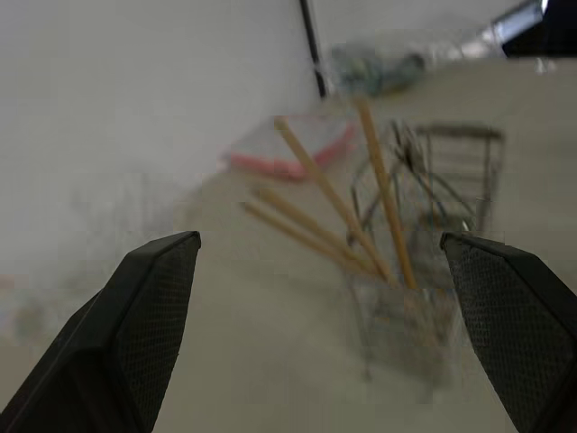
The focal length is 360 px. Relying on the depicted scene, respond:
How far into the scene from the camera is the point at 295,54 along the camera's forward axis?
87.7 cm

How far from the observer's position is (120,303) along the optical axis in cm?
6.2

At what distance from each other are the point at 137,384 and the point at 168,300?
0.69 inches

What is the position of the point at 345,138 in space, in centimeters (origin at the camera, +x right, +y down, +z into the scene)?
(10.5, -14.7, 65.4)

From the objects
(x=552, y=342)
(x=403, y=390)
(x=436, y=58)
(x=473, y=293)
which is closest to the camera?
(x=552, y=342)

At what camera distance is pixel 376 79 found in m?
0.737

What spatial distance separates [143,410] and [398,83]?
0.790 meters

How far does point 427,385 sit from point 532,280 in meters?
0.274

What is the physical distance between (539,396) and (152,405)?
0.073 metres

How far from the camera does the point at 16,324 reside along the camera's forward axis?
0.443m

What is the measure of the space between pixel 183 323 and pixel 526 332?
7.5cm

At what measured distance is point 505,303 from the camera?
0.075m

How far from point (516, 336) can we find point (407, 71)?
0.782 metres

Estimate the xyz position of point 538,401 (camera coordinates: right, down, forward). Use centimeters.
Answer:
(4.6, 3.4, 6.5)

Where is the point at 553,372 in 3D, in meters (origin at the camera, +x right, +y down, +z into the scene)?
(0.046, 0.027, 0.062)

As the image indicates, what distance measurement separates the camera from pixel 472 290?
3.53 inches

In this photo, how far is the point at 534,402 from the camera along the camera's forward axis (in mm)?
66

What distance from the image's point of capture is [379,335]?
0.336m

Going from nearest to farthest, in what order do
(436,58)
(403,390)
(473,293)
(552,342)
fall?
(552,342)
(473,293)
(403,390)
(436,58)

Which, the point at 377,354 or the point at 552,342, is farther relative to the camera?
the point at 377,354

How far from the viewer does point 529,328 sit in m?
0.067

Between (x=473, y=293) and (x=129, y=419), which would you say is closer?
(x=129, y=419)

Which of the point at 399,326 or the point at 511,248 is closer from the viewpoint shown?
the point at 511,248
